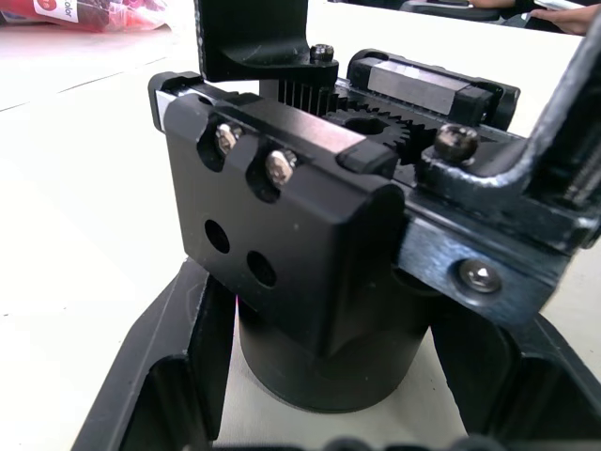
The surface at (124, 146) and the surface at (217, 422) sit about 144 millimetres from each other.
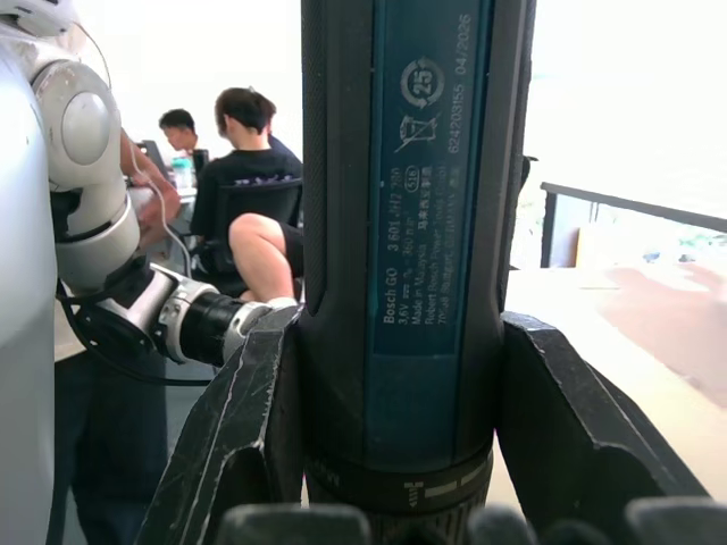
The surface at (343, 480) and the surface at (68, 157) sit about 258 millimetres from each other.
